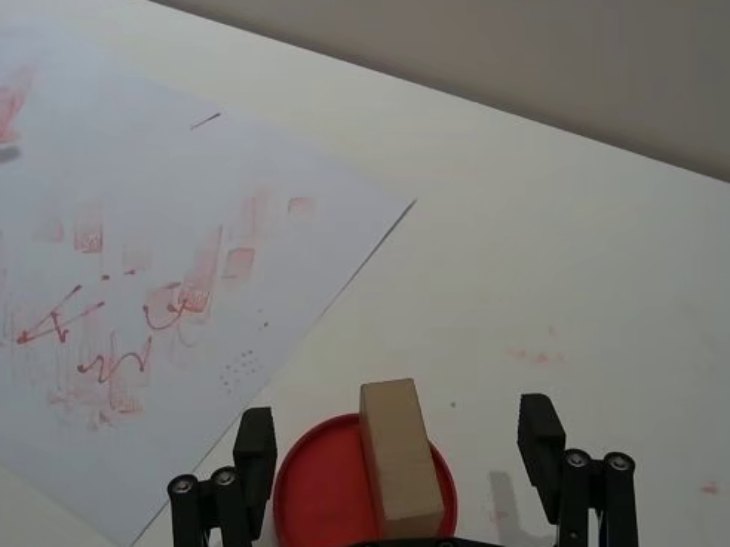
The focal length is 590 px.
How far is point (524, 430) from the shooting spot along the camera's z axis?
17.0 centimetres

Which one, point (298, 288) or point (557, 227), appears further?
point (557, 227)

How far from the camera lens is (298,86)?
0.371m

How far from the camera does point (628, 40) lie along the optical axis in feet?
1.059

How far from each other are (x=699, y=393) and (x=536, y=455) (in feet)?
0.451

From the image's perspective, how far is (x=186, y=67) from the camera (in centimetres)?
37.1

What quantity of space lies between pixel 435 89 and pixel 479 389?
22.9 centimetres

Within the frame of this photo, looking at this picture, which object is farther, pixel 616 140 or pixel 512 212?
pixel 616 140

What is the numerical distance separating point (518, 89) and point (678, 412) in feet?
0.725

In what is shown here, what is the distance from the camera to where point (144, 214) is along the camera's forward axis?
289mm

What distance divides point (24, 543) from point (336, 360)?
0.124m

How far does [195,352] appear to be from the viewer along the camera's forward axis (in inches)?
9.59

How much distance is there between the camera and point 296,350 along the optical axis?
249 millimetres

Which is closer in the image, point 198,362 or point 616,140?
point 198,362

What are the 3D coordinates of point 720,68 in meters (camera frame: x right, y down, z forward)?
(0.197, -0.113, 0.315)

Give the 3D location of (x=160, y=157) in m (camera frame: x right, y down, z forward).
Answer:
(-0.110, -0.062, 0.317)

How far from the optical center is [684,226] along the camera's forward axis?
0.326 m

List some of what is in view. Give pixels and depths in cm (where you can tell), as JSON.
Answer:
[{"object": "paper", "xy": [132, 165], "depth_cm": 31.1}, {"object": "stamp", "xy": [401, 482]}]
